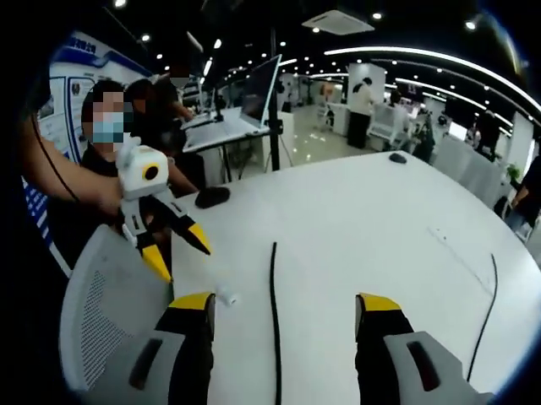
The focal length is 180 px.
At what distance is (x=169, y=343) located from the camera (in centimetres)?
4.6

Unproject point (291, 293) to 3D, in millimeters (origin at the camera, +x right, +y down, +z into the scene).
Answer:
(21, 134, 262)

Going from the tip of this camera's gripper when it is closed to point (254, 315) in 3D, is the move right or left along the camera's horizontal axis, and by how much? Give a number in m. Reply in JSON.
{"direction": "left", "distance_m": 0.039}

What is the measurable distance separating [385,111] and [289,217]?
2660 mm

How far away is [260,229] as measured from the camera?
0.382m

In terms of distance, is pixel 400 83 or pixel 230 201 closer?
pixel 230 201

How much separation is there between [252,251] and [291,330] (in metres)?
0.167

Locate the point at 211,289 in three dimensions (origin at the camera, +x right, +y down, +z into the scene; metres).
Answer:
(-0.112, 0.137, 0.265)

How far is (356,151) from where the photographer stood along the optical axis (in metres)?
2.977

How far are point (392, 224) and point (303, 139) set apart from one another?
3509 mm

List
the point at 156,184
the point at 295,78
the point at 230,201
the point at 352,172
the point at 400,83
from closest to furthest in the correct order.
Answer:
the point at 156,184 → the point at 230,201 → the point at 352,172 → the point at 400,83 → the point at 295,78

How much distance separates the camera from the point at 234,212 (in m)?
0.432

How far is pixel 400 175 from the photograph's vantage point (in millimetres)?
599

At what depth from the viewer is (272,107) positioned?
0.590 metres

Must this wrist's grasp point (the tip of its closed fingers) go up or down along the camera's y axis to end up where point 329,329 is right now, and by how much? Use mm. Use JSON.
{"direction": "down", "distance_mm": 112}

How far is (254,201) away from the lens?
1.537ft

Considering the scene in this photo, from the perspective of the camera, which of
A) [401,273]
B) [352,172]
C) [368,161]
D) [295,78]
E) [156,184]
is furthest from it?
[295,78]

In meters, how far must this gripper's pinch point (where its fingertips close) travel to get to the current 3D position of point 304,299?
0.154

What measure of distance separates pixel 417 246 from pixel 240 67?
560.2 cm

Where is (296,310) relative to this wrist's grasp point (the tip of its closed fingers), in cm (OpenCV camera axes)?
(2.3, 9.0, 11.3)

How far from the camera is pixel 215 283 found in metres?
0.277

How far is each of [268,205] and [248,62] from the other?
17.754 feet

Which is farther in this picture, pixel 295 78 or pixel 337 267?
pixel 295 78

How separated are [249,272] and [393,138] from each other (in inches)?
107.63

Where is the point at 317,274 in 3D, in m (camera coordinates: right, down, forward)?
(0.067, 0.113, 0.289)

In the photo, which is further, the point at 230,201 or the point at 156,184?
the point at 230,201

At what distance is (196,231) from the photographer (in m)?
0.227
